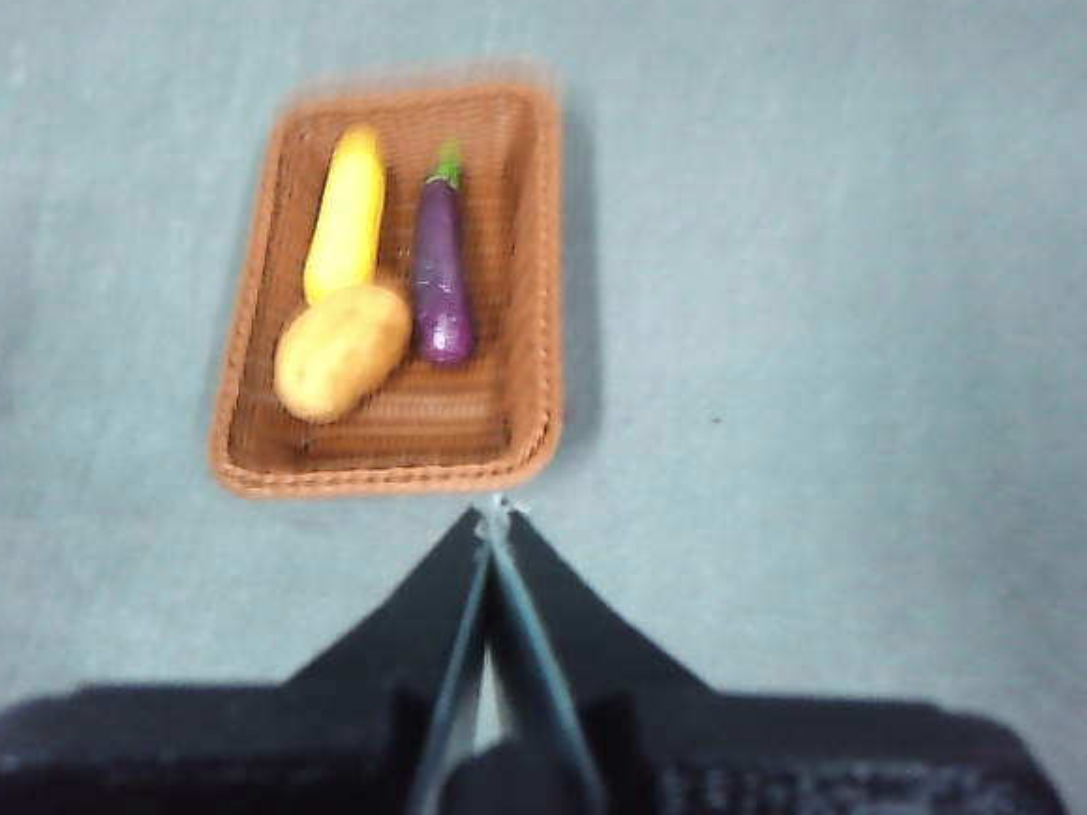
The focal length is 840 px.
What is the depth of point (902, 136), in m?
0.578
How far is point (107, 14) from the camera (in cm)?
74.8
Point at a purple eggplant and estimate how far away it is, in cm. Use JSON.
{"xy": [440, 271], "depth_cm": 50.6}
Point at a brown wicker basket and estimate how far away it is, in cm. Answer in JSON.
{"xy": [524, 290], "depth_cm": 50.4}
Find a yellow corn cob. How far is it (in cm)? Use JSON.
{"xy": [344, 213], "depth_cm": 53.8}
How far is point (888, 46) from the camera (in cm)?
61.9
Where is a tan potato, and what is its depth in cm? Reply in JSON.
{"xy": [340, 350], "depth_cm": 47.1}
